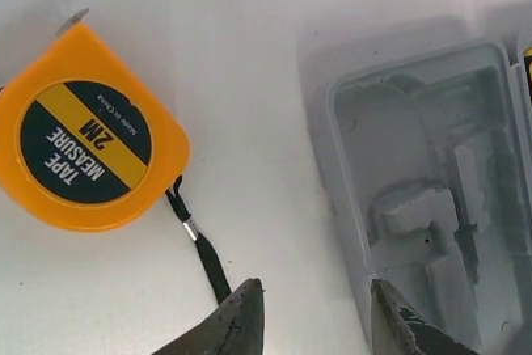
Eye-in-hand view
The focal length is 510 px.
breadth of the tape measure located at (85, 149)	5.6 cm
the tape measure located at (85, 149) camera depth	16.9 cm
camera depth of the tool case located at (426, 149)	27.0 cm
